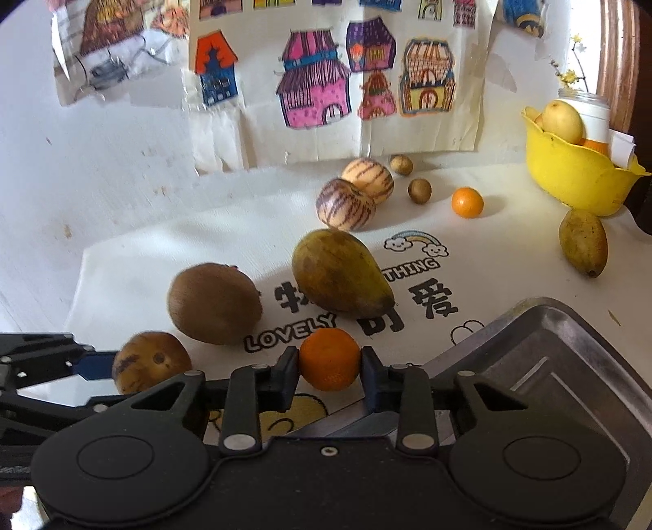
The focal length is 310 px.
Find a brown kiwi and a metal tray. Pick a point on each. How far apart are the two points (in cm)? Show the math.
Brown kiwi: pixel (214, 302), depth: about 16.6 cm
Metal tray: pixel (540, 350), depth: about 17.1 cm
Gap in the image plane: about 21.5 cm
Depth gap = 17.1 - 16.6 = 0.5 cm
Distance = sqrt(gap in the image plane^2 + depth gap^2) = sqrt(21.5^2 + 0.5^2) = 21.5 cm
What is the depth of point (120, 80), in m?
0.197
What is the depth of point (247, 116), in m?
0.269
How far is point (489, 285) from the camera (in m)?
0.221
